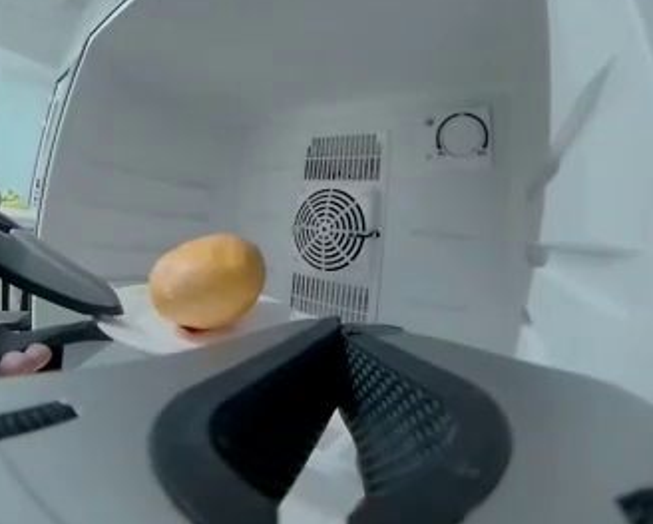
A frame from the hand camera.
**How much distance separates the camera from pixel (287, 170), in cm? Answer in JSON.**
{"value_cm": 31.8}

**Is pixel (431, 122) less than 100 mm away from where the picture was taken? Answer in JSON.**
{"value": false}

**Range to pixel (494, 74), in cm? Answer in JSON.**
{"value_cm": 17.9}

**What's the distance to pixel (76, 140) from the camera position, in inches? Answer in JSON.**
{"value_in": 8.4}

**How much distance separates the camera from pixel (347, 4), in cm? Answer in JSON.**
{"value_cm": 13.6}

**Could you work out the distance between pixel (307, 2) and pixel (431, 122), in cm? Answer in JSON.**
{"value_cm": 14.7}

